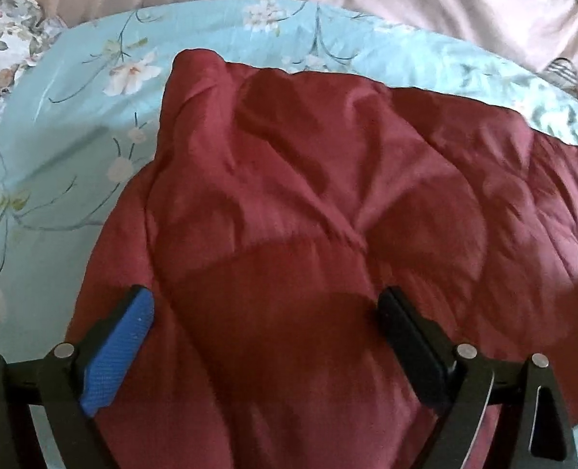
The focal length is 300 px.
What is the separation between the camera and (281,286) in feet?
0.371

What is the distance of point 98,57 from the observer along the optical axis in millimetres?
271

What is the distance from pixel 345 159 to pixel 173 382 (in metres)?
0.127

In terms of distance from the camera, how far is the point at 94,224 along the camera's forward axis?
209mm

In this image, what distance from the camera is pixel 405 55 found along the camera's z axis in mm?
332

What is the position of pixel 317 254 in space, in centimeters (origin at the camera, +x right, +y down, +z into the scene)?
(1.2, 0.8, 12.1)

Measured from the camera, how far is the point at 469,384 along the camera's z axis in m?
0.061

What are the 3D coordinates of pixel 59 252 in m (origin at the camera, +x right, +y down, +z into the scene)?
(-0.187, 0.020, 0.190)

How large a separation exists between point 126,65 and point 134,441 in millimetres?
365

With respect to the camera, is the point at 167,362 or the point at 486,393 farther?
the point at 167,362

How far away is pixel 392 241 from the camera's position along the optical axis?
130mm

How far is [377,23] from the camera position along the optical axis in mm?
336

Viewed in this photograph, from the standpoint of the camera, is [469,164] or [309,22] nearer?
[469,164]

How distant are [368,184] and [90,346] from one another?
0.133 m

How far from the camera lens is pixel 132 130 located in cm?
25.5

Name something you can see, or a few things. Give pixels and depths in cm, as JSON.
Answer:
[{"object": "puffy red coat", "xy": [350, 204], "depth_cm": 13.5}]

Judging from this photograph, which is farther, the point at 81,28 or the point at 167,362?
the point at 81,28

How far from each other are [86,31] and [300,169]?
0.420m
